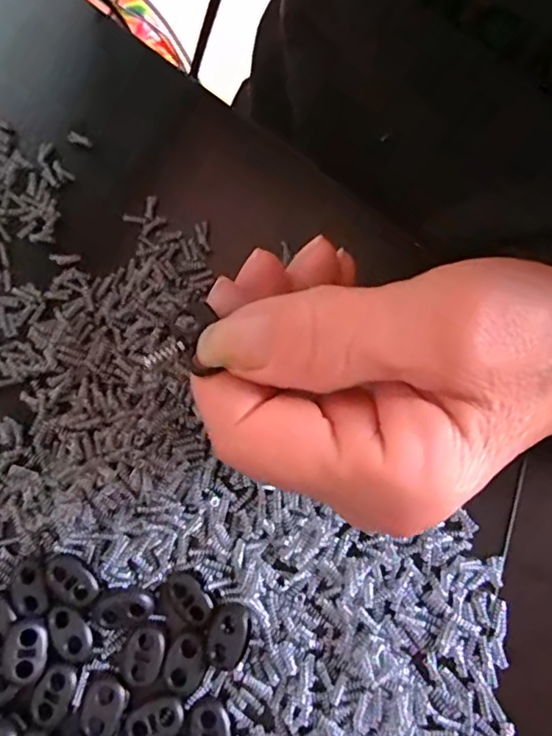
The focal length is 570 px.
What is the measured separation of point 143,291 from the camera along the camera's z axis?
0.799 feet

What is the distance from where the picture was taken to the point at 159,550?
8.54 inches

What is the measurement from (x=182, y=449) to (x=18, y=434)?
6.9cm

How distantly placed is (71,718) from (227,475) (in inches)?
3.96

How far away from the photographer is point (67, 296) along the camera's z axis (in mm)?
248

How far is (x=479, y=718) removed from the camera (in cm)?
20.0

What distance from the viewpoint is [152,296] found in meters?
0.242

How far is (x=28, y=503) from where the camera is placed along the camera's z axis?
0.223 m

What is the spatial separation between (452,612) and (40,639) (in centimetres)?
15.0

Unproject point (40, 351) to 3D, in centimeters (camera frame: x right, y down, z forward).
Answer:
(-9.9, -0.7, 24.1)

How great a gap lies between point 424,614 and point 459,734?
0.040m

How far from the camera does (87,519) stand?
8.61 inches

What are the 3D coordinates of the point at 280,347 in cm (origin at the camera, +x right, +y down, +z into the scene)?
(0.1, -0.5, 12.9)

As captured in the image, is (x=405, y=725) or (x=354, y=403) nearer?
(x=354, y=403)

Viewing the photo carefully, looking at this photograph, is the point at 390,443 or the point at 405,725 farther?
the point at 405,725

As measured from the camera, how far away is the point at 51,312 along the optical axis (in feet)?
0.804

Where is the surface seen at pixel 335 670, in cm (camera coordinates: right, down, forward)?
(2.1, 10.8, 20.5)

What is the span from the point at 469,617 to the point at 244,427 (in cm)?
13.4

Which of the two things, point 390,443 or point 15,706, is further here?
point 15,706

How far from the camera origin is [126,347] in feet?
0.779

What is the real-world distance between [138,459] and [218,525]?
0.040 meters
